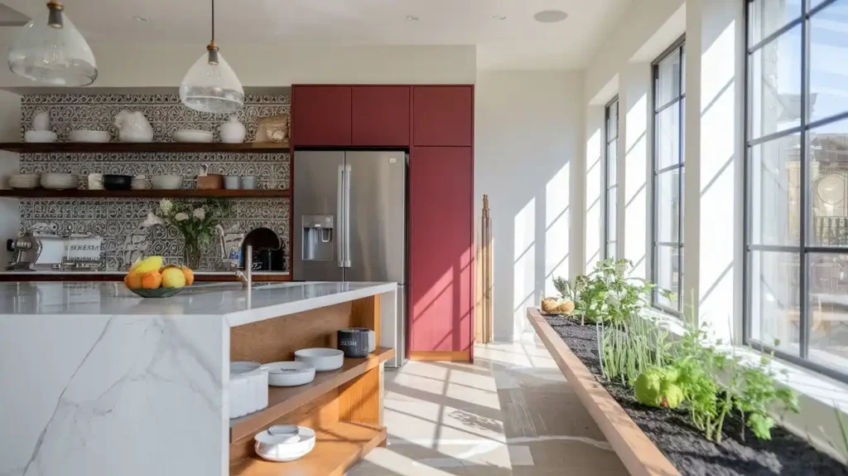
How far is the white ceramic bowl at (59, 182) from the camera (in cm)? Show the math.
Edges: (40, 180), (78, 182)
Physical size ≈ 34.2 cm
Size in the image = sqrt((78 - 40)^2 + (182 - 180)^2) = 38 px
Focal length ≈ 640 px
Distance from the camera = focal length * physical size / size in the image = 640 * 34.2 / 38 = 576.0 cm
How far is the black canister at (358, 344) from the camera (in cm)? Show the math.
Edges: (336, 343), (375, 343)
Physical size ≈ 18.3 cm
Size in the image = 375 - 336 = 39 px
Distance from the camera = focal length * physical size / size in the image = 640 * 18.3 / 39 = 300.3 cm
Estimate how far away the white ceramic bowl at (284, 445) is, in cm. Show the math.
Edges: (254, 443), (315, 443)
Physical size ≈ 25.5 cm
Size in the image = 315 - 254 = 61 px
Distance from the camera = focal length * physical size / size in the image = 640 * 25.5 / 61 = 267.5 cm
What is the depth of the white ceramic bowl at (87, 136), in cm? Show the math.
Edges: (69, 136), (110, 136)
Physical size ≈ 37.2 cm
Size in the image = 110 - 69 = 41 px
Distance from the camera = focal length * physical size / size in the image = 640 * 37.2 / 41 = 580.7 cm
